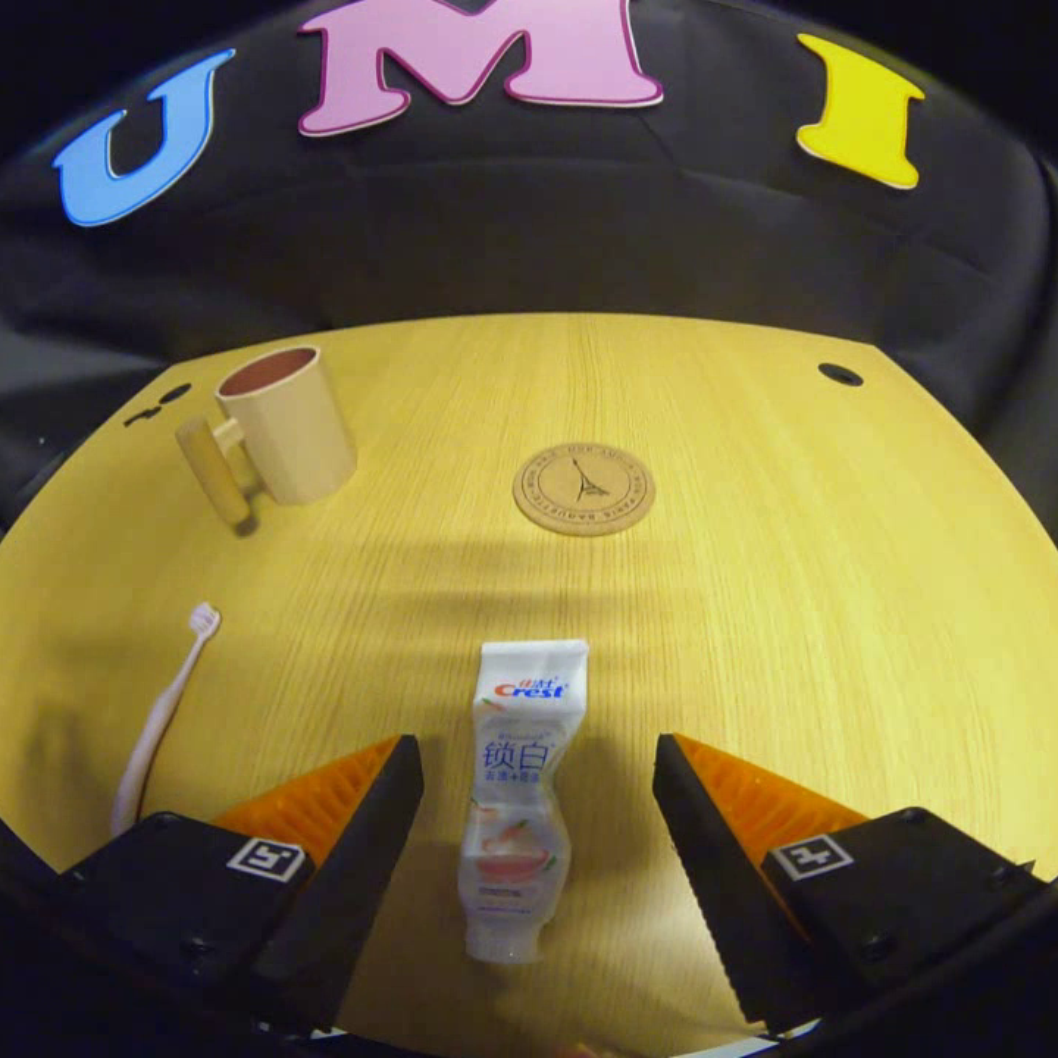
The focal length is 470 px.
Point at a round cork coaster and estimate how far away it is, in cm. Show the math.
Pixel: (581, 487)
Edges: (513, 489), (653, 489)
Apparent size = 653 - 513 = 140 px
Real size ≈ 9.3 cm
Distance = focal length × real size / apparent size = 470 × 9.3 / 140 = 31.2 cm
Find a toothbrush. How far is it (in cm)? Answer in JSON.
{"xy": [202, 622], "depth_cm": 23.3}
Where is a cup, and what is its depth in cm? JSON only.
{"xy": [274, 394], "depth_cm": 24.9}
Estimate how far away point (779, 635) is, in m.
0.220
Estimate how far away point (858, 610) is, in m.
0.225
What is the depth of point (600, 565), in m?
0.264
